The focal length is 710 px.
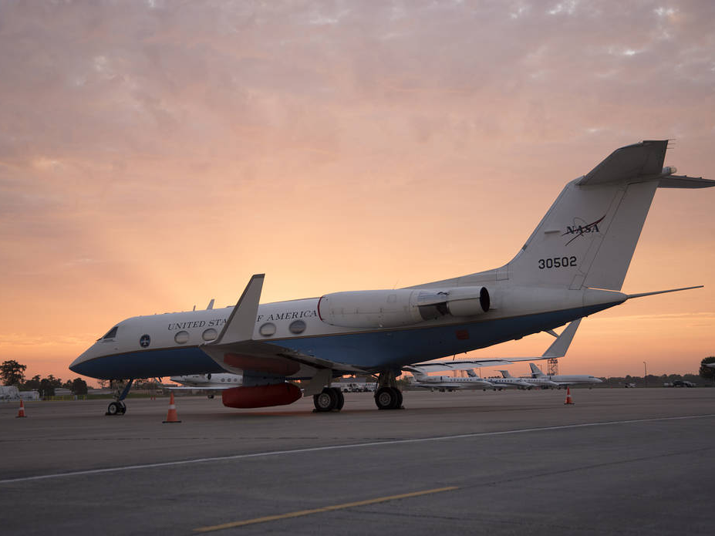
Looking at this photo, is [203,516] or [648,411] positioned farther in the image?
[648,411]

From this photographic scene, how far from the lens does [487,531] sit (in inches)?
188

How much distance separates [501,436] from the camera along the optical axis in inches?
447

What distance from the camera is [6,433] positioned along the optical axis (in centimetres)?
1657

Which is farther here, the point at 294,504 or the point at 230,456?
the point at 230,456

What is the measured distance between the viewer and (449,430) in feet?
42.0

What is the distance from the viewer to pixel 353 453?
946 cm

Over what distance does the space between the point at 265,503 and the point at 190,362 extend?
20.2m

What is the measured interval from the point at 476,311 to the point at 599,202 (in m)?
4.53

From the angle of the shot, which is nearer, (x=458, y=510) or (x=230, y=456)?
(x=458, y=510)

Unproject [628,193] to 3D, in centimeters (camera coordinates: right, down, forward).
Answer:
(731, -199, 1909)

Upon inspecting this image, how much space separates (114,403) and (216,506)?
2266 centimetres

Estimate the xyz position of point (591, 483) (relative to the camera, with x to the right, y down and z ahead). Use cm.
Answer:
(217, 200, 656)

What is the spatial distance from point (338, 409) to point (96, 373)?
1069 cm

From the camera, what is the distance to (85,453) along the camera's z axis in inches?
413

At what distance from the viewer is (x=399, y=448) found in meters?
9.87

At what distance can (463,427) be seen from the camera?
13.5 meters

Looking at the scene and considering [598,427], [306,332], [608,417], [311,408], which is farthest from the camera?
[311,408]

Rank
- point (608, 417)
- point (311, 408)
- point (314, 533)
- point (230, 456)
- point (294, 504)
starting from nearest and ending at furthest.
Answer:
point (314, 533) → point (294, 504) → point (230, 456) → point (608, 417) → point (311, 408)

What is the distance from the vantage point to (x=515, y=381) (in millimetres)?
79878

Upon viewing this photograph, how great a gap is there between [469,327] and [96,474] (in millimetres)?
13978

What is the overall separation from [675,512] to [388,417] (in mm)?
13170

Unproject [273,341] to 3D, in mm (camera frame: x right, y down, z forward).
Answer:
(-2853, 2490, 24103)
